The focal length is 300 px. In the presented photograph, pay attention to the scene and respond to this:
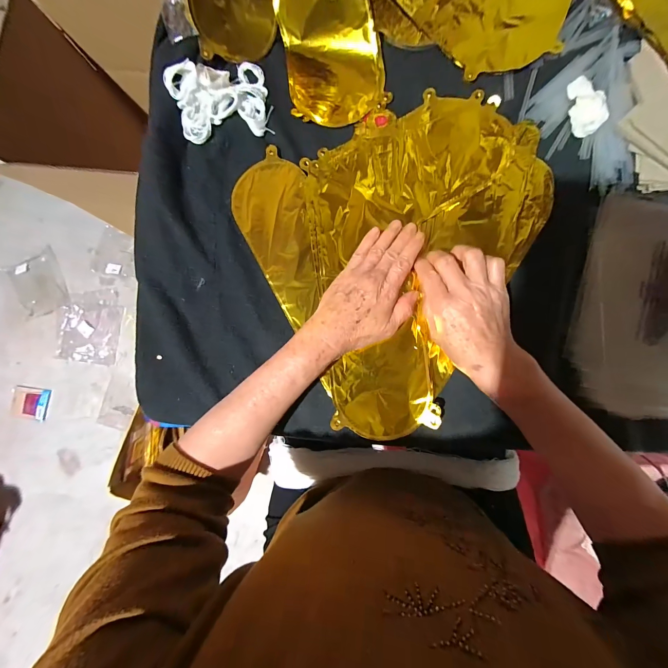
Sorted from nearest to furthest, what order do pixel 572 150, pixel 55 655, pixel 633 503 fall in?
1. pixel 55 655
2. pixel 633 503
3. pixel 572 150

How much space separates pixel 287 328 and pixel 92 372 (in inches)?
46.34

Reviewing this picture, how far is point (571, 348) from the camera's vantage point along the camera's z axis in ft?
1.12

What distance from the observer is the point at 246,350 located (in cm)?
38.5

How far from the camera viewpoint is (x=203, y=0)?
374mm

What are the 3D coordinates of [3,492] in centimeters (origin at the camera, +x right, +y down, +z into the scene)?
(-122.9, 58.8, 110.5)

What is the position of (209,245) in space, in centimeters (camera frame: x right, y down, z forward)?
(-16.5, -11.7, 39.6)

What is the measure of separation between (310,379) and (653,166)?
1.506 feet

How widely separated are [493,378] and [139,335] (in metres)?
0.43

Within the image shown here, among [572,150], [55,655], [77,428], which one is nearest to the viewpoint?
[55,655]

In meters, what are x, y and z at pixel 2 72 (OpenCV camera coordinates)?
(-0.712, -0.563, 0.639)

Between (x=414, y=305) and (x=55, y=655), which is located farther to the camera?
(x=414, y=305)

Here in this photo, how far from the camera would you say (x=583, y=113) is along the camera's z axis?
13.99 inches

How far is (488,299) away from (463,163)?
18.8 centimetres

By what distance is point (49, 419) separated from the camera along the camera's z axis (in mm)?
1164

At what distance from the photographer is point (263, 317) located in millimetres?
385

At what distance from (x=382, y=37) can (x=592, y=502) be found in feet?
1.94

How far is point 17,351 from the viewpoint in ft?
3.83

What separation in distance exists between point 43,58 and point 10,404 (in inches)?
48.05

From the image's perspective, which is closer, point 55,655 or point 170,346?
point 55,655

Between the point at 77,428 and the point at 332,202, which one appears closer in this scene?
the point at 332,202

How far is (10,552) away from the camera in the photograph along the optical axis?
1108 mm

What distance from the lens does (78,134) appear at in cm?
80.7
